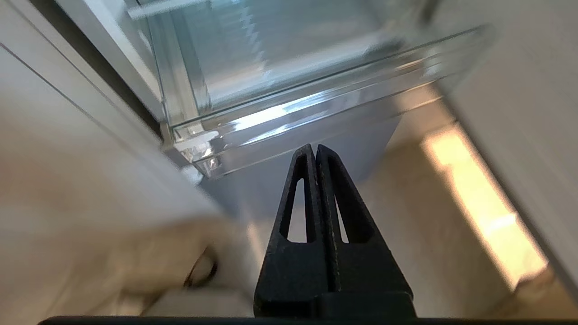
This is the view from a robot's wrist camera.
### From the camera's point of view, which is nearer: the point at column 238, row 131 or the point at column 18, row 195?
the point at column 238, row 131

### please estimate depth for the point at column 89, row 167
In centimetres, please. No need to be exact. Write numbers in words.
sixty-six centimetres

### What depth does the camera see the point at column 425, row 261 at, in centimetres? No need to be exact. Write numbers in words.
one hundred twenty-two centimetres

